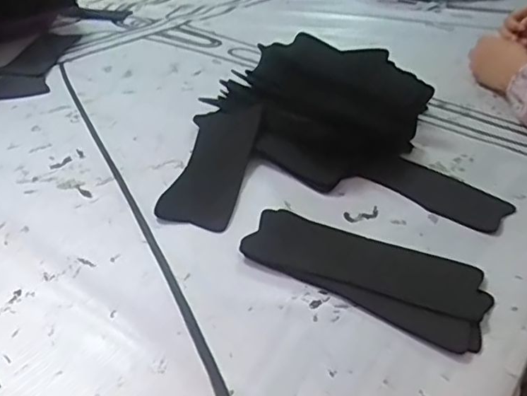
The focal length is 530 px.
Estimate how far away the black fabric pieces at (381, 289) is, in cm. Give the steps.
Edge pixels: (240, 241), (481, 344)
Actual size ~ 21.5 cm
Size in pixels = sqrt((481 - 240)**2 + (344 - 241)**2) = 262 px
Depth = focal length * actual size / size in pixels = 530 * 21.5 / 262 = 43.5 cm
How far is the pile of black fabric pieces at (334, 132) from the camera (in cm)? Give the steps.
Edge pixels: (154, 204), (514, 206)
Actual size ~ 40.7 cm
Size in pixels = sqrt((514 - 154)**2 + (206 - 204)**2) = 360 px
Depth = focal length * actual size / size in pixels = 530 * 40.7 / 360 = 59.9 cm
